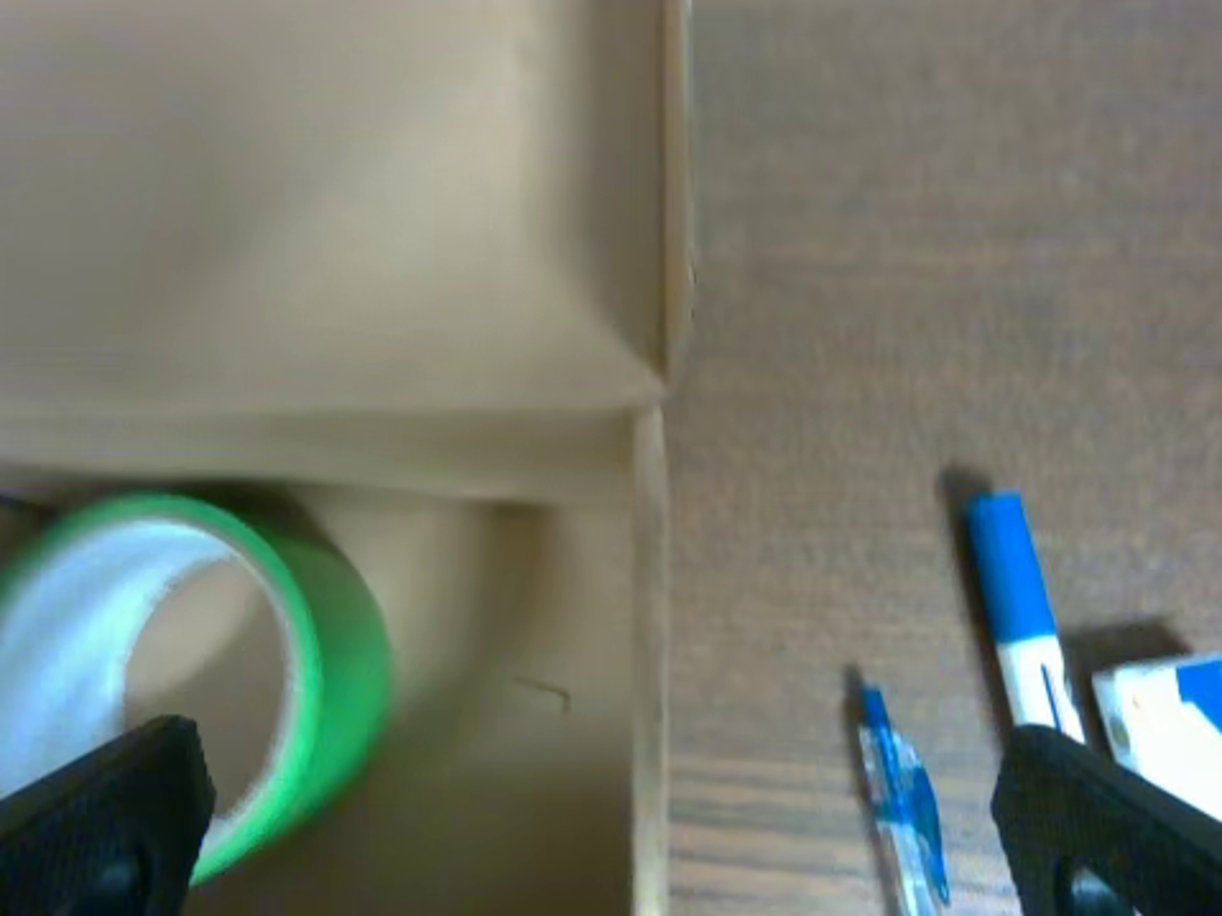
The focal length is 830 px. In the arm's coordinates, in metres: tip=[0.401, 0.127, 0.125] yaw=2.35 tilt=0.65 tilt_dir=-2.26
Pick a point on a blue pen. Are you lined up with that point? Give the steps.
Blue pen: pixel (899, 779)
Where the gripper would land if lowered vertically: (643, 690)
Error right in the picture ~ 0.067 m
Error up in the picture ~ -0.021 m
Picture right, in the arm's axes = (cos(yaw), sin(yaw)) = (cos(2.35), sin(2.35)) = (-0.703, 0.711)
Picture up, in the arm's axes = (-sin(yaw), cos(yaw)) = (-0.711, -0.703)
Move = error right * picture right + error up * picture up = 0.067 * (-0.703, 0.711) + (-0.021) * (-0.711, -0.703) = (-0.032, 0.062) m
Target = tip + move = (0.401, 0.127) + (-0.032, 0.062) = (0.369, 0.189) m
Distance to move = sqrt((-0.032)**2 + 0.062**2) = 0.070 m
Lined up (within 0.02 m)? 0.070 >= 0.02, so no
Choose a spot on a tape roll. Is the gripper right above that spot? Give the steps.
Tape roll: pixel (70, 605)
Where the gripper would land if lowered vertically: (643, 690)
Error right in the picture ~ -0.149 m
Error up in the picture ~ 0.020 m
Picture right, in the arm's axes = (cos(yaw), sin(yaw)) = (cos(2.35), sin(2.35)) = (-0.703, 0.711)
Picture up, in the arm's axes = (-sin(yaw), cos(yaw)) = (-0.711, -0.703)
Move = error right * picture right + error up * picture up = -0.149 * (-0.703, 0.711) + 0.020 * (-0.711, -0.703) = (0.091, -0.120) m
Target = tip + move = (0.401, 0.127) + (0.091, -0.120) = (0.492, 0.007) m
Distance to move = sqrt(0.091**2 + (-0.120)**2) = 0.151 m
Lined up (within 0.02 m)? 0.151 >= 0.02, so no
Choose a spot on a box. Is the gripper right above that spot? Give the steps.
Box: pixel (246, 241)
Where the gripper would land if lowered vertically: (643, 690)
Error right in the picture ~ -0.072 m
Error up in the picture ~ 0.087 m
Picture right, in the arm's axes = (cos(yaw), sin(yaw)) = (cos(2.35), sin(2.35)) = (-0.703, 0.711)
Picture up, in the arm's axes = (-sin(yaw), cos(yaw)) = (-0.711, -0.703)
Move = error right * picture right + error up * picture up = -0.072 * (-0.703, 0.711) + 0.087 * (-0.711, -0.703) = (-0.011, -0.112) m
Target = tip + move = (0.401, 0.127) + (-0.011, -0.112) = (0.390, 0.015) m
Distance to move = sqrt((-0.011)**2 + (-0.112)**2) = 0.113 m
Lined up (within 0.02 m)? 0.113 >= 0.02, so no
